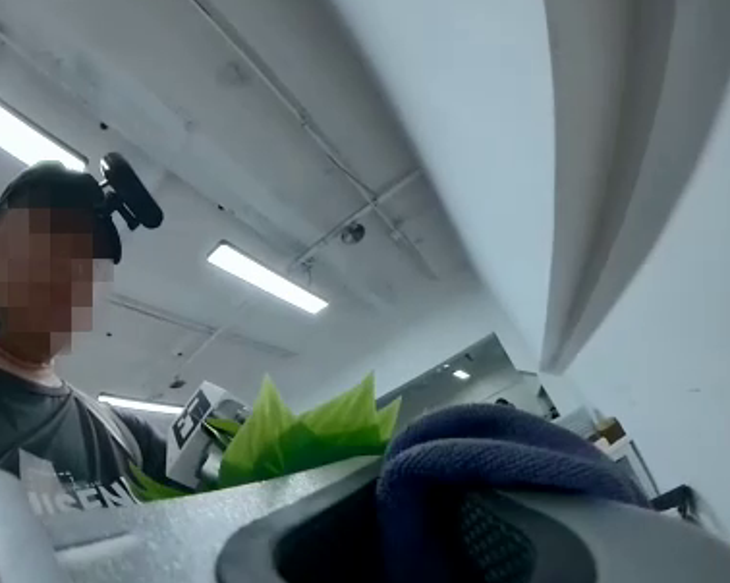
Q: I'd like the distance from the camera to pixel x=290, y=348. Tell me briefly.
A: The z-distance from the camera to pixel x=290, y=348 is 433 centimeters.
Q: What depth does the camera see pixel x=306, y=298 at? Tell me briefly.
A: From the lens, pixel x=306, y=298 is about 271 centimeters away.
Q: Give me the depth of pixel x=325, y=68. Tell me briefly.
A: The image puts pixel x=325, y=68 at a depth of 156 centimeters.
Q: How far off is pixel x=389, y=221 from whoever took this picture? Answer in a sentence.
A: From the viewpoint of this photo, pixel x=389, y=221 is 253 centimeters away.
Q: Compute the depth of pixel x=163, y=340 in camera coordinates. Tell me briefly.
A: Pixel x=163, y=340 sits 333 centimeters from the camera.
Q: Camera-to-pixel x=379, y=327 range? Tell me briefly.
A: Along the camera's viewing axis, pixel x=379, y=327 is 385 centimeters out.
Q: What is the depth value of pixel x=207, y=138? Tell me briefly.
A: Pixel x=207, y=138 sits 186 centimeters from the camera.
